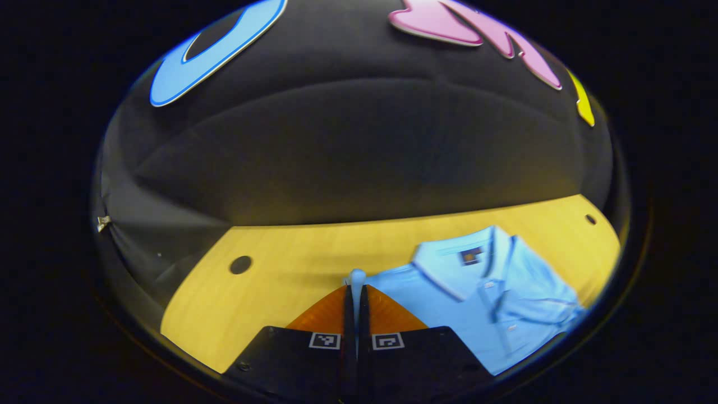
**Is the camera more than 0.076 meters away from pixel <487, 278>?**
yes

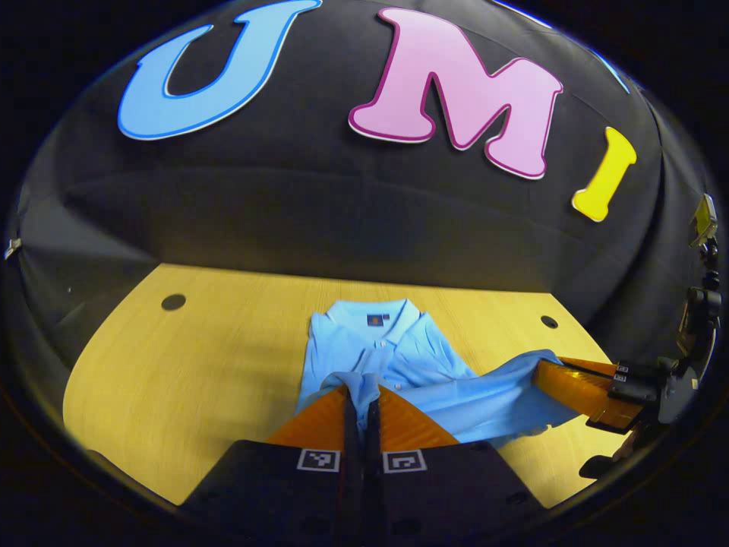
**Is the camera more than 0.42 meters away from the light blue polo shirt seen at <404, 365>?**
no

